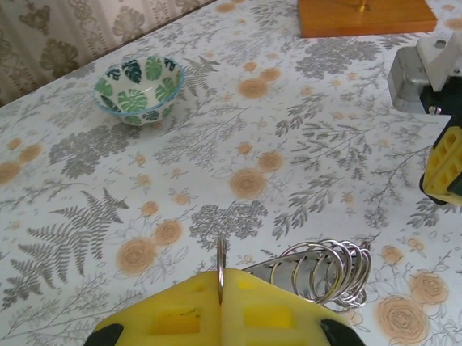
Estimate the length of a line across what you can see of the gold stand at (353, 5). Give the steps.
True size: about 21.1 cm
Endpoints: (298, 9), (425, 2)
Size in the image = sqrt((425 - 298)^2 + (9 - 2)^2) = 127 px
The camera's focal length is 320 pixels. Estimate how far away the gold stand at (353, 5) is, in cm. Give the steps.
Distance from the camera = focal length * true size / size in the image = 320 * 21.1 / 127 = 53.2 cm
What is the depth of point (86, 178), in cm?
40.2
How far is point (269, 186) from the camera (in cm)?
36.2
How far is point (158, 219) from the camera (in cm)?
35.2
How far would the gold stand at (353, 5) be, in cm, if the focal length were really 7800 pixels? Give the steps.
Distance from the camera = focal length * true size / size in the image = 7800 * 21.1 / 127 = 1295.9 cm
